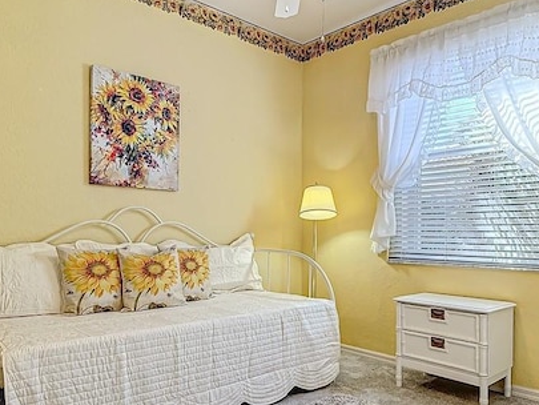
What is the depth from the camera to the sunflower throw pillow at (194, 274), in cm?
288.9
